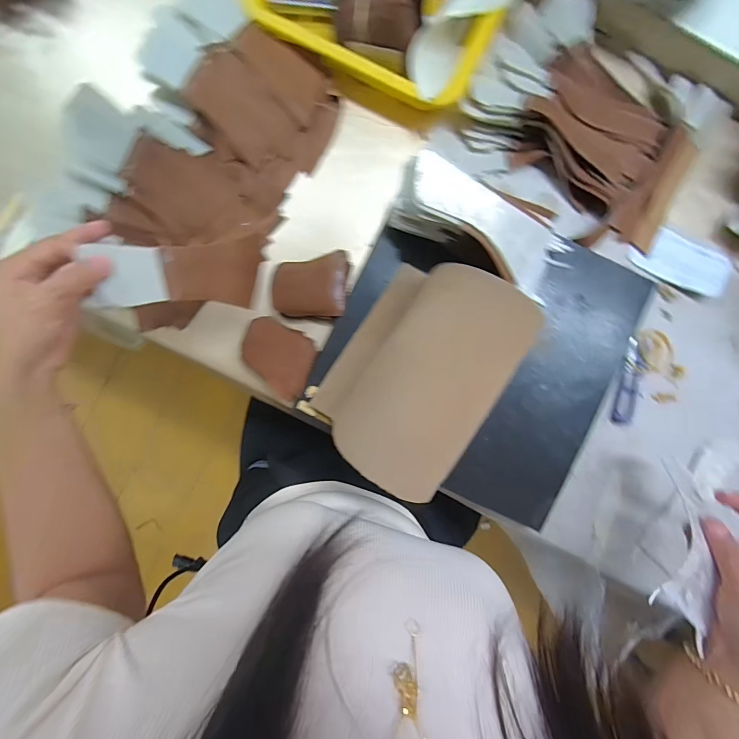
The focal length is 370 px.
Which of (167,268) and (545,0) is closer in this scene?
(167,268)

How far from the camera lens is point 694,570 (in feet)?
1.021

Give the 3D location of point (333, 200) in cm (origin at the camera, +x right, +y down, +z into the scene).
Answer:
(-4.2, -20.0, 43.4)

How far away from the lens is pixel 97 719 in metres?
0.148

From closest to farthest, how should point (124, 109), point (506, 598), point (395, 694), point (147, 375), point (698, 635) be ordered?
point (395, 694) < point (506, 598) < point (698, 635) < point (124, 109) < point (147, 375)

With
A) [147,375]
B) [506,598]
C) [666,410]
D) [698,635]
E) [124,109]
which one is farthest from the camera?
[147,375]

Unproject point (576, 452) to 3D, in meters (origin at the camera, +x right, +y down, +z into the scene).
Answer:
(0.229, 0.091, 0.405)

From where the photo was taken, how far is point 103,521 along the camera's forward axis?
1.087ft

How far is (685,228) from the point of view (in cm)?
41.9

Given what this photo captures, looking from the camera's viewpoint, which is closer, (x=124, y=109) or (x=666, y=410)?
(x=124, y=109)

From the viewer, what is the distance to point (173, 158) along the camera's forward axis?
0.378 m

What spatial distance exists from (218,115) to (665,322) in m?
0.549

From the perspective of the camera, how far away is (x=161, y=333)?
417 millimetres

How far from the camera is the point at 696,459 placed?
0.422 m

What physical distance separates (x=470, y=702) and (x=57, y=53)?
2.336 feet

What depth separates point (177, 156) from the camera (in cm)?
37.9

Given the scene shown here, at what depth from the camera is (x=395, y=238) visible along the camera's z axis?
39.4 centimetres

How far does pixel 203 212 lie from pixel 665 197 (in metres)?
0.514

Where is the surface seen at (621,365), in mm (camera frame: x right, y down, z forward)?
(288, -4, 418)

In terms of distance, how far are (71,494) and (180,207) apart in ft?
0.958

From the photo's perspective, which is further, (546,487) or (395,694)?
(546,487)

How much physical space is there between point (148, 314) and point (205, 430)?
3.174 feet

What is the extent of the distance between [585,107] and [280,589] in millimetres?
545
